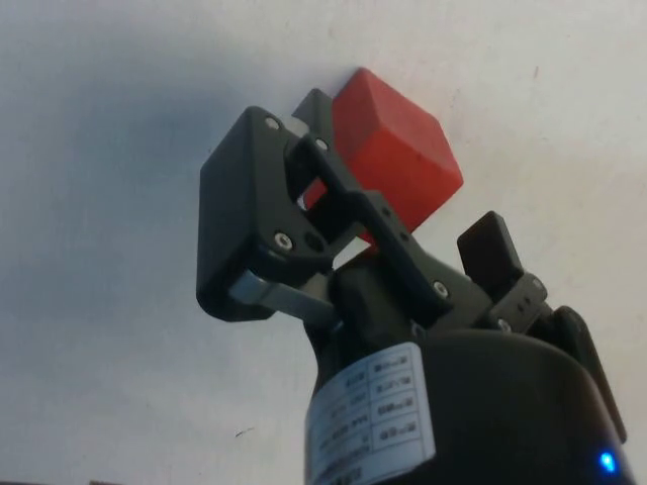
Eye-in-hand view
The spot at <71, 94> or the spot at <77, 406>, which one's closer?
The spot at <71, 94>
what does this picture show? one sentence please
a black robot gripper with a white label on it is over a pale surface, with a red block by one of its fingers.
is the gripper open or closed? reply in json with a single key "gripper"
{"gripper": "open"}
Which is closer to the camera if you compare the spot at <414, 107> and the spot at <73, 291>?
The spot at <414, 107>
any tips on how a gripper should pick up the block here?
grip it by two opposite flat sides
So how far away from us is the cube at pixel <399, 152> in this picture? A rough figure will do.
237 mm
